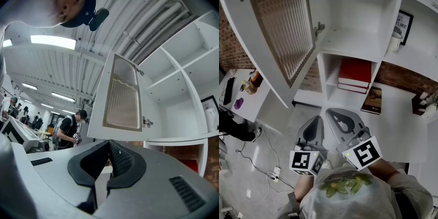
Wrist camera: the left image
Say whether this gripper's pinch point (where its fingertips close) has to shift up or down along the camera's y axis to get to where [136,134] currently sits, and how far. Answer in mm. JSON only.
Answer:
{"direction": "down", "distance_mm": 69}

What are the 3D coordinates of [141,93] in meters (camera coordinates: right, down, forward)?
(0.215, -0.107, 0.400)

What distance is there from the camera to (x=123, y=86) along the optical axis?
0.33 m

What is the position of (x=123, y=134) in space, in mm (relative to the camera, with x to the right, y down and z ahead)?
(56, 104, 256)

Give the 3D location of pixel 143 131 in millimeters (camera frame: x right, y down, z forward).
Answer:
(184, 115, 314)

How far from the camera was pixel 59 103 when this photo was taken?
3.54 metres

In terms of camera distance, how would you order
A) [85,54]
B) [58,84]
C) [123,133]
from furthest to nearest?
[58,84] → [85,54] → [123,133]

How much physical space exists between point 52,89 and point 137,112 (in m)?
3.93

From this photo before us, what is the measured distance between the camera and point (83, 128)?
1970 mm

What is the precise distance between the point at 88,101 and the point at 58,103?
2.24 metres

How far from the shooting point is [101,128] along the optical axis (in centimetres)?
22.6

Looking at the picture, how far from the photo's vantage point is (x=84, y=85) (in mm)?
2376

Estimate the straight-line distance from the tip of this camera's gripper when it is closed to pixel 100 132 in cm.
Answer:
12.0

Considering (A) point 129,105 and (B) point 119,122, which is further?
(A) point 129,105

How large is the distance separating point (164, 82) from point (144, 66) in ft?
1.03

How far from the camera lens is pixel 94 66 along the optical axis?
1.58m

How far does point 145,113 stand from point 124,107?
0.16 meters

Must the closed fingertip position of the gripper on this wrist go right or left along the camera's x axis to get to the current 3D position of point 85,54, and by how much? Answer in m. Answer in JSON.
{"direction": "left", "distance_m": 0.508}

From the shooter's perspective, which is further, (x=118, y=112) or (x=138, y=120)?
(x=138, y=120)

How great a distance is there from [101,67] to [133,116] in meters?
1.77

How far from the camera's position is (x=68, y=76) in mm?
1927

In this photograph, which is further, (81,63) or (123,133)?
(81,63)

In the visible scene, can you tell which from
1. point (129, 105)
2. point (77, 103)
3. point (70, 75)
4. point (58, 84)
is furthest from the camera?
point (77, 103)

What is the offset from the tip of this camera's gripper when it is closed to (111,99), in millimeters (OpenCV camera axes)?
(18, -96, 170)

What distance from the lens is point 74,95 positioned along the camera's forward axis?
9.897ft

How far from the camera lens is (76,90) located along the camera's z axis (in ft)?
8.58

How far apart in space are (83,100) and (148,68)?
10.994 ft
